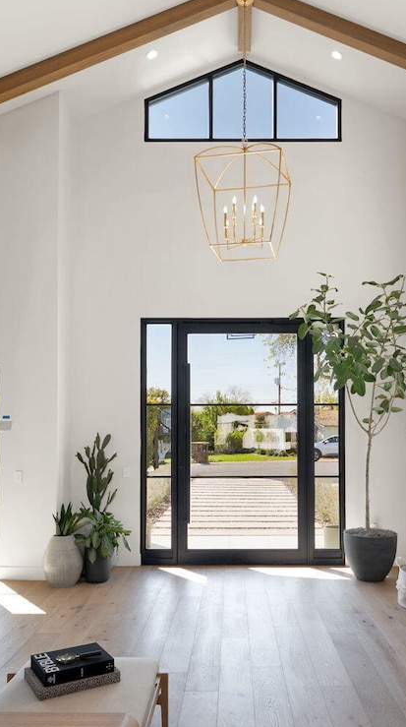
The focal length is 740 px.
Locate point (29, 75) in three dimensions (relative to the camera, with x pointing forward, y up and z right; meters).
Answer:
(6.39, 2.38, -1.44)

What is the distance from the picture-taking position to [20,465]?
6.61 m

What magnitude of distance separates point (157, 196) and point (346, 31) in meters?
2.23

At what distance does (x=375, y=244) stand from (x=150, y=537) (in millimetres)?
3545

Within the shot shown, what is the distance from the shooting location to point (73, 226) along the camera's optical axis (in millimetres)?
7286

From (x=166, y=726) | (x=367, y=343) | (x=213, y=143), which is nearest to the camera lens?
(x=166, y=726)

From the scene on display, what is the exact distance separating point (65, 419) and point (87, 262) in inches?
61.3

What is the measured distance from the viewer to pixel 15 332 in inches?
265

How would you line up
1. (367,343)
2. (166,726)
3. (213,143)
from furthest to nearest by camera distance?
1. (213,143)
2. (367,343)
3. (166,726)

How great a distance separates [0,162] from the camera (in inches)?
271

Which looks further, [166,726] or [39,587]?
[39,587]

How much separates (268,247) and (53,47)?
2.56 metres

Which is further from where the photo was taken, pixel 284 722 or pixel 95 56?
pixel 95 56

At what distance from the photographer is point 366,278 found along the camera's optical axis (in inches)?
281

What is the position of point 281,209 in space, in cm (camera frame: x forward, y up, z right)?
(728, 149, 76)

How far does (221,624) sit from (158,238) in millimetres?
3824

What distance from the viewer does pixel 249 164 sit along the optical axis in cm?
733

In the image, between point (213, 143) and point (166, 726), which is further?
point (213, 143)

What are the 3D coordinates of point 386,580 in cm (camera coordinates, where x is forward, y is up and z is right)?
(629, -189, 159)

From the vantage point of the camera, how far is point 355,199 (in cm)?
721

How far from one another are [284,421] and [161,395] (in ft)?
3.96

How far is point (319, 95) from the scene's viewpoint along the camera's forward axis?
7.40 m

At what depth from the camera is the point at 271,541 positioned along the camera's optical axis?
7.02m
